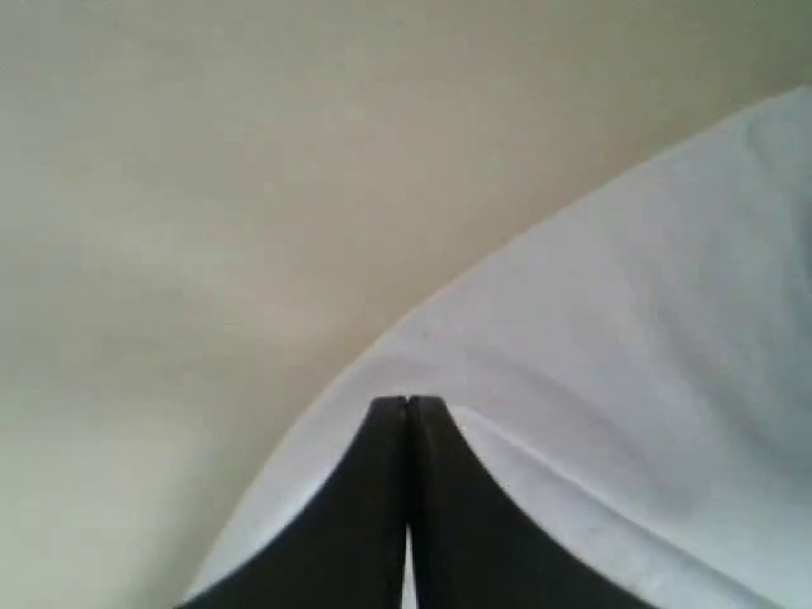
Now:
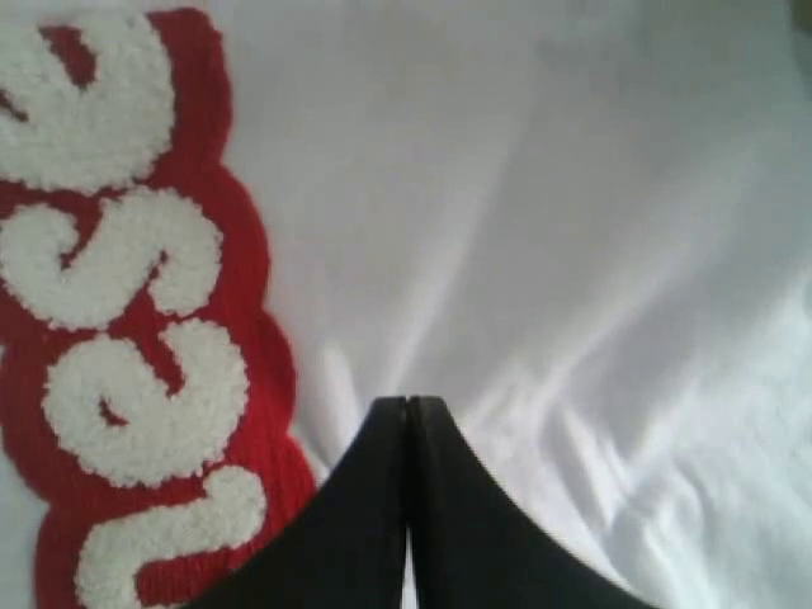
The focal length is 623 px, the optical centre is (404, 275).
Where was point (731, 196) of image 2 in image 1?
out of view
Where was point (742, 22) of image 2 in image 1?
out of view
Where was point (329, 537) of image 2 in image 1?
on the gripper
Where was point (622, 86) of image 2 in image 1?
out of view
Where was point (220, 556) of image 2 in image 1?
out of view
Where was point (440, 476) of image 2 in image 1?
on the gripper
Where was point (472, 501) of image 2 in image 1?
on the gripper
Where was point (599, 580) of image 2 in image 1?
on the gripper
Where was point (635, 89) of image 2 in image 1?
out of view
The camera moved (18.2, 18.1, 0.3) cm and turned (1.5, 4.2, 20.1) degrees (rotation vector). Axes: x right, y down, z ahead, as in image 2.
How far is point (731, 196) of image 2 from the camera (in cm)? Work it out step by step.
In image 1: out of view, so can't triangulate
Depth by eye ≈ 18.2 cm
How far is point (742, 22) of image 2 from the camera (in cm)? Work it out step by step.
In image 1: out of view, so can't triangulate
Depth by eye ≈ 18.3 cm
